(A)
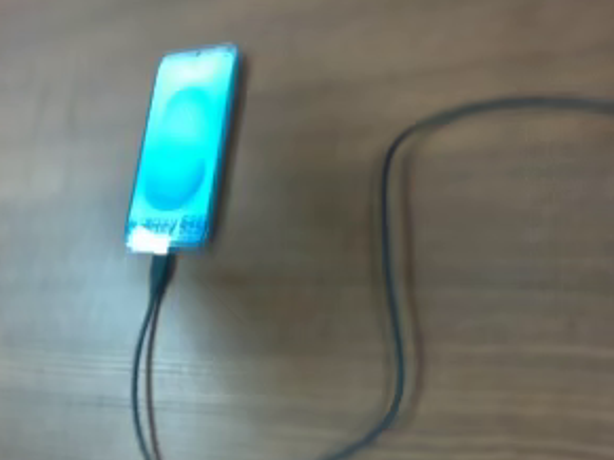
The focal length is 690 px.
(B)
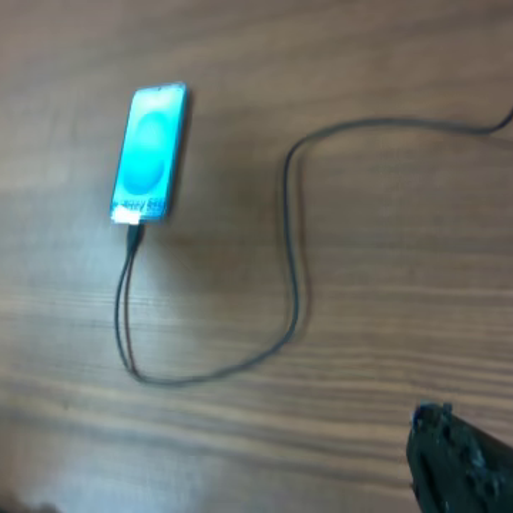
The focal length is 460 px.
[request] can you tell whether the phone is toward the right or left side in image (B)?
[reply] left
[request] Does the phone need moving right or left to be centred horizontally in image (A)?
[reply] right
